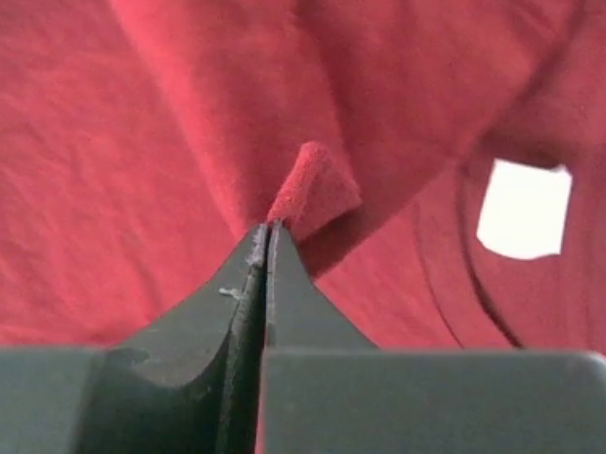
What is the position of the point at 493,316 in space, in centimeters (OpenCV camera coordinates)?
(7.3, 3.4, 24.9)

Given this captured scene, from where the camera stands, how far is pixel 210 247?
1.031ft

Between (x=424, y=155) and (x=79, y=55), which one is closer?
(x=424, y=155)

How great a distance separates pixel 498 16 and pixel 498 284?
0.100 meters

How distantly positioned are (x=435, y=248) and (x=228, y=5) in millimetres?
131

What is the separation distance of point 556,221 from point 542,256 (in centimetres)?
1.5

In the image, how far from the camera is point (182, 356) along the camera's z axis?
7.8 centimetres

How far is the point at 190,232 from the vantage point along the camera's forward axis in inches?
12.55

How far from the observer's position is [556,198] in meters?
0.228

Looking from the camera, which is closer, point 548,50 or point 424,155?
point 548,50

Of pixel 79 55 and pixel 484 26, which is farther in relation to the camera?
pixel 79 55

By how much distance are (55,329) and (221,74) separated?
8.90 inches

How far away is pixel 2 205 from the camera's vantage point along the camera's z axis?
15.41 inches

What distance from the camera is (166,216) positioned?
324mm

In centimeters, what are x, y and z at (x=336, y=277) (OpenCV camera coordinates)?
(1.4, 2.1, 27.5)

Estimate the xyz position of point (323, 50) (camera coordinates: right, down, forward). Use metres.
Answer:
(0.008, -0.072, 0.252)

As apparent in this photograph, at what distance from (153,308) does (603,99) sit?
0.796ft

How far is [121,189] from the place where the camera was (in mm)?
336

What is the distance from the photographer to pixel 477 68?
227 mm

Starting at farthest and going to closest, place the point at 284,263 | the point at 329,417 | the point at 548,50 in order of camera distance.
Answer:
the point at 548,50
the point at 284,263
the point at 329,417

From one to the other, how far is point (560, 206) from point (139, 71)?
0.206 metres

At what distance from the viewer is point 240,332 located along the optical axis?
0.293 feet

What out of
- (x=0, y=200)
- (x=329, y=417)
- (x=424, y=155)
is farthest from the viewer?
(x=0, y=200)
